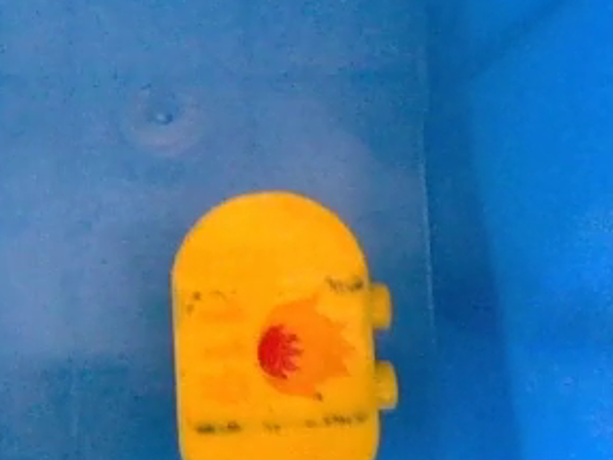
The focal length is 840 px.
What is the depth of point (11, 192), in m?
0.188
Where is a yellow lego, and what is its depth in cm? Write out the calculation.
Position in the image: (284, 390)
Endpoints: (177, 362), (372, 354)
Apparent span = √((372 − 177)² + (362 − 354)²) = 195 px
Actual span ≈ 3.7 cm
Depth = focal length × actual span / apparent span = 840 × 3.7 / 195 = 15.9 cm
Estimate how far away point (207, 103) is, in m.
0.196
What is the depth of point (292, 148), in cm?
19.7
